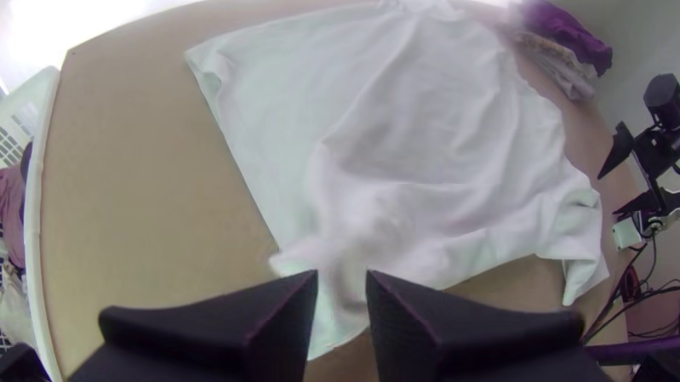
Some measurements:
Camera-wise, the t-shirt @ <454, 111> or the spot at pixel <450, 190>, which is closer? the spot at pixel <450, 190>
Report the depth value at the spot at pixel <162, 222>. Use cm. 25.8cm
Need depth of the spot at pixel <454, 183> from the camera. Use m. 0.334m
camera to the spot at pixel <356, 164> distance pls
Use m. 0.321m
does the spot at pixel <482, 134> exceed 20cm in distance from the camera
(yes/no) yes
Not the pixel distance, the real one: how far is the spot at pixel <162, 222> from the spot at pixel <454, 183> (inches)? 13.0in
